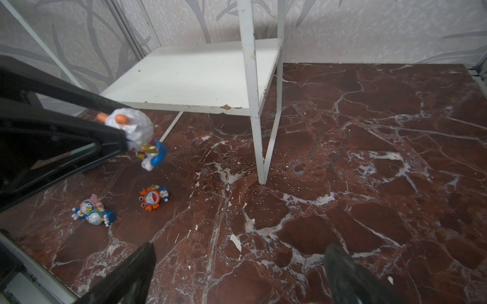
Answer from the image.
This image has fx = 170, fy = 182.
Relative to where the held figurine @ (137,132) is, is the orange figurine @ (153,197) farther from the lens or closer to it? farther
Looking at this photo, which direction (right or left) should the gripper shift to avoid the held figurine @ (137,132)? right
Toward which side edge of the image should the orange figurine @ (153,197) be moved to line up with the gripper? right
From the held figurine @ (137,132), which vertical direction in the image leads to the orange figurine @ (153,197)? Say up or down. down
